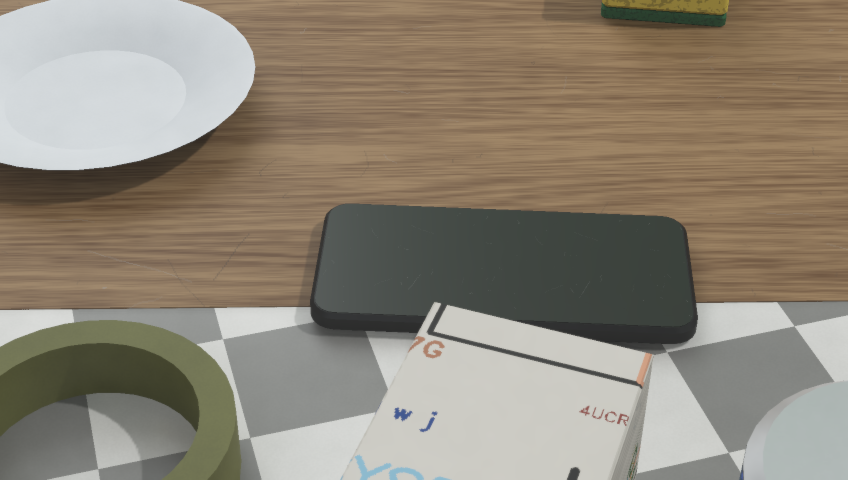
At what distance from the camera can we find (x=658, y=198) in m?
0.611

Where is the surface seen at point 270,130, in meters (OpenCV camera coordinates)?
(-0.068, -0.048, 0.648)

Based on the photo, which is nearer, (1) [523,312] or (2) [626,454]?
(2) [626,454]

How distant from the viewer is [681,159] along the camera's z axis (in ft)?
2.077

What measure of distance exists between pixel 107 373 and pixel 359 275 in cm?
10.2

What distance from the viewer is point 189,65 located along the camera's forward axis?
26.59 inches

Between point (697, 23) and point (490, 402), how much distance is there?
1.241 feet

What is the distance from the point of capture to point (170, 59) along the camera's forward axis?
0.683 meters

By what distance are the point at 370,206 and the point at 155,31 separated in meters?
0.168

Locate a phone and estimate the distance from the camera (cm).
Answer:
[506,270], 56.2 cm

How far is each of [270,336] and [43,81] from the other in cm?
20.2

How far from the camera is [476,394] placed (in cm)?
39.3

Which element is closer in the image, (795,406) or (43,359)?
(795,406)

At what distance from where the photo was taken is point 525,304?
54.7 cm

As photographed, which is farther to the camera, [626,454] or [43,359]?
[43,359]

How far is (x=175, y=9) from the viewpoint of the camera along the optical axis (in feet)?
2.291

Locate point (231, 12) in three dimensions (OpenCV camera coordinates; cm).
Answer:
(-9.5, -11.2, 72.7)

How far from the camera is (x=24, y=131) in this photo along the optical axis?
2.096ft
